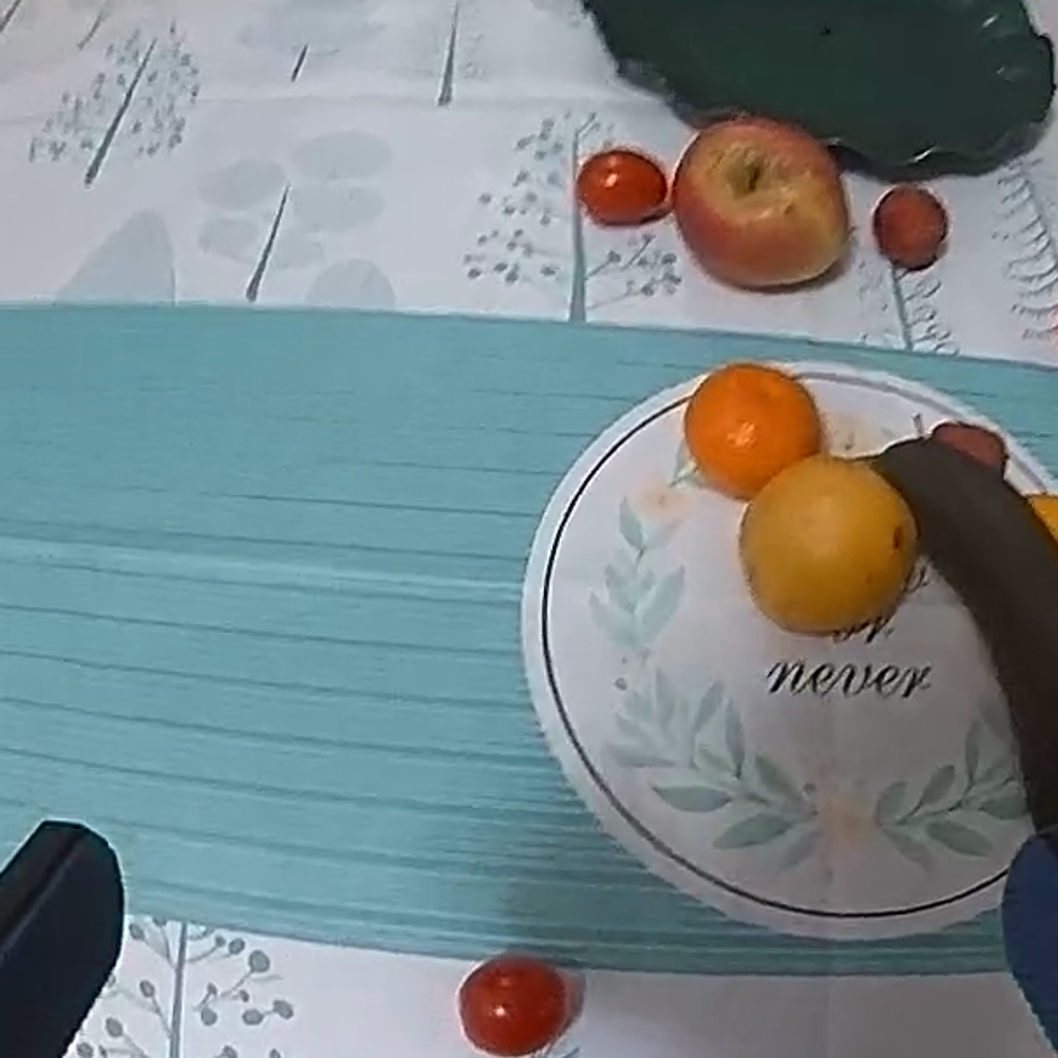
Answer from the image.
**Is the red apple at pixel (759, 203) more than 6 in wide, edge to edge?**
No

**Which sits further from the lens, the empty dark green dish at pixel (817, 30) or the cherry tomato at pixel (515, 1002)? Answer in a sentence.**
Of the pair the cherry tomato at pixel (515, 1002) and the empty dark green dish at pixel (817, 30), the one farther out is the empty dark green dish.

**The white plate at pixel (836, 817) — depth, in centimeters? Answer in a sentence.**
The white plate at pixel (836, 817) lies at roughly 30.6 cm from the camera.

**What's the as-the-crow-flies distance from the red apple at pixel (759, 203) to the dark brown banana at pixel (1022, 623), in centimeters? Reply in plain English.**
Straight-line distance, the red apple at pixel (759, 203) to the dark brown banana at pixel (1022, 623): 17.6 cm.

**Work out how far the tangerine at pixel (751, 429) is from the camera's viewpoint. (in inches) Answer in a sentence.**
In this image, the depth of the tangerine at pixel (751, 429) is roughly 13.3 in.

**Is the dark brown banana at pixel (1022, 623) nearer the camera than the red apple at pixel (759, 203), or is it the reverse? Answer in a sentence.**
Comparing the dark brown banana at pixel (1022, 623) with the red apple at pixel (759, 203), the nearer to the camera is the dark brown banana.

